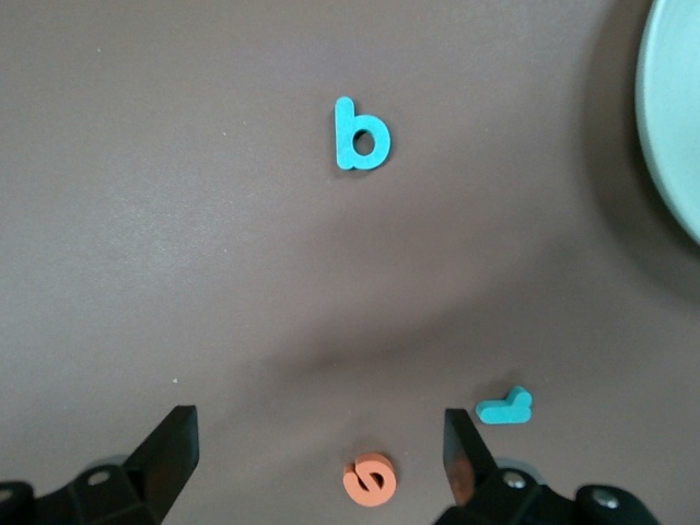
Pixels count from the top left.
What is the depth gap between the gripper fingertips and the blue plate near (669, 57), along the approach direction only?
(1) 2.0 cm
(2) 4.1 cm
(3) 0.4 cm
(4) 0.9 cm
2
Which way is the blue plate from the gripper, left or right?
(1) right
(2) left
1
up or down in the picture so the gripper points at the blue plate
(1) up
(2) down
1
